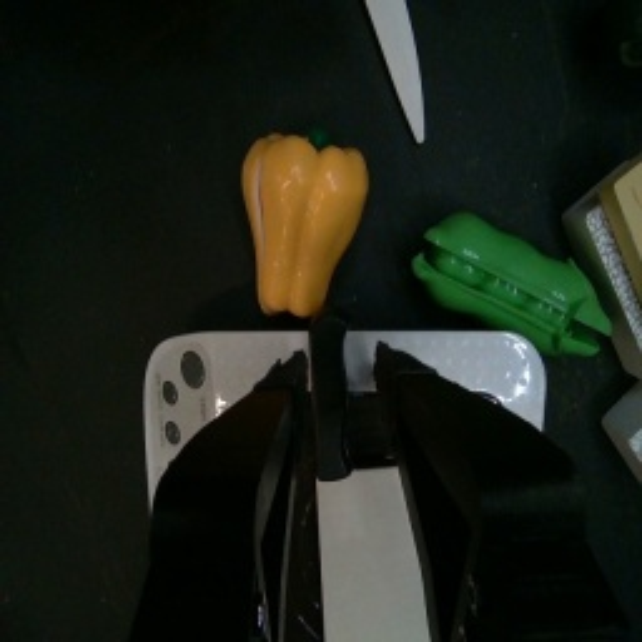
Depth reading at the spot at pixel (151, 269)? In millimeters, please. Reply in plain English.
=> The depth is 186mm.
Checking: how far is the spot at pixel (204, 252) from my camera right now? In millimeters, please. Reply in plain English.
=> Roughly 184mm from the viewpoint.
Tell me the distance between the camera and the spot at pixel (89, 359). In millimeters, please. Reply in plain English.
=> That's 192mm.
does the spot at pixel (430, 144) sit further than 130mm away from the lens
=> yes
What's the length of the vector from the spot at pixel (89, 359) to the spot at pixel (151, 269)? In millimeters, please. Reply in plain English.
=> Straight line: 47mm.
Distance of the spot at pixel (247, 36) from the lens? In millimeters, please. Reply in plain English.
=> I'd estimate 174mm.
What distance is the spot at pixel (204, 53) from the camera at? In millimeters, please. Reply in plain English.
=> Close to 175mm.
